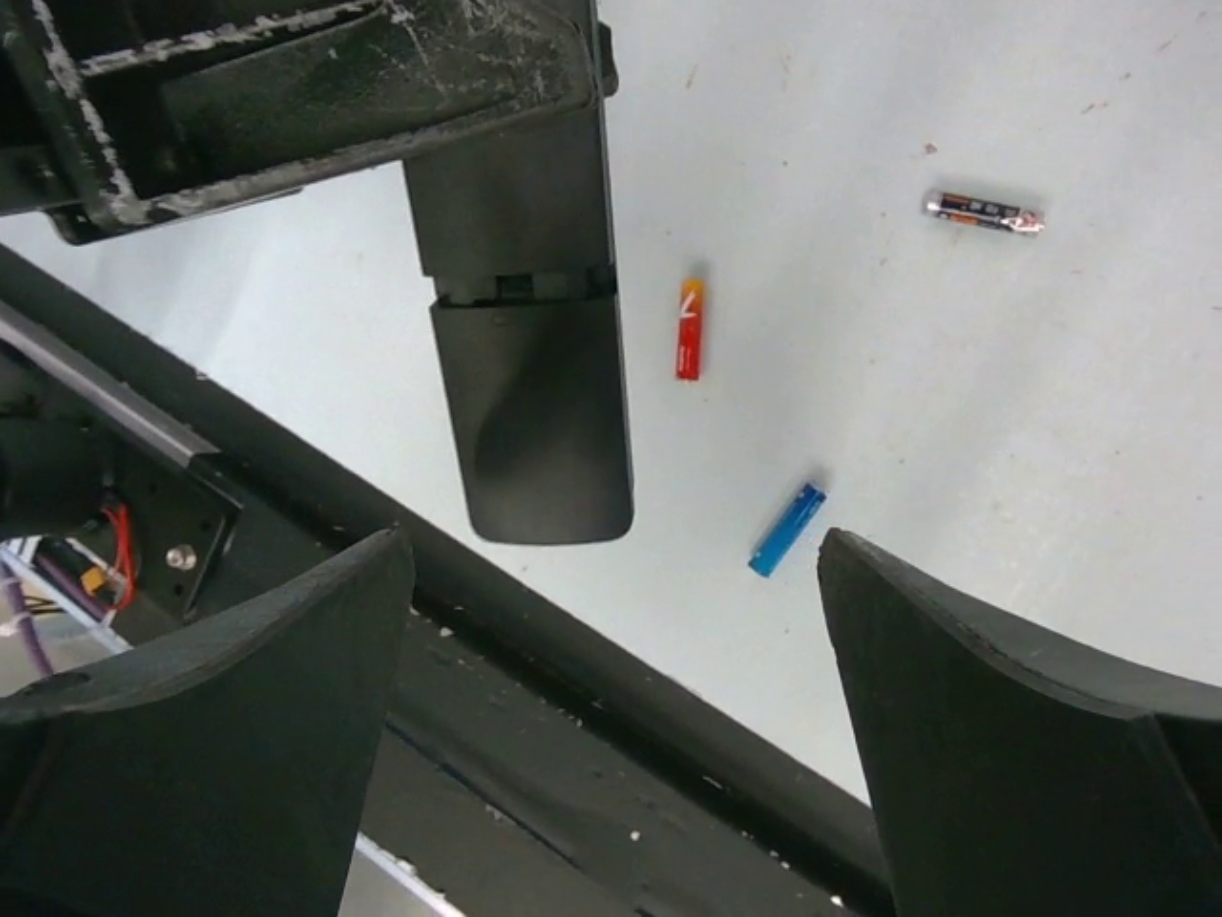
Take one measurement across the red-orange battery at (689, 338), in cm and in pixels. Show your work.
Physical size: about 4.3 cm
Edges: (688, 381), (692, 279)
Size in the image = sqrt((692 - 688)^2 + (381 - 279)^2) = 102 px
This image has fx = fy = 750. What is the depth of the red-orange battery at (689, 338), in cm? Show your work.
Distance = focal length * physical size / size in the image = 750 * 4.3 / 102 = 31.6 cm
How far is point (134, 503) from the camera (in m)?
0.399
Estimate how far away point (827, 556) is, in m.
0.146
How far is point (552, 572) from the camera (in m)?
0.350
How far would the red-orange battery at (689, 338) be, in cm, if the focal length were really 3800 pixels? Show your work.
Distance = focal length * physical size / size in the image = 3800 * 4.3 / 102 = 160.2 cm
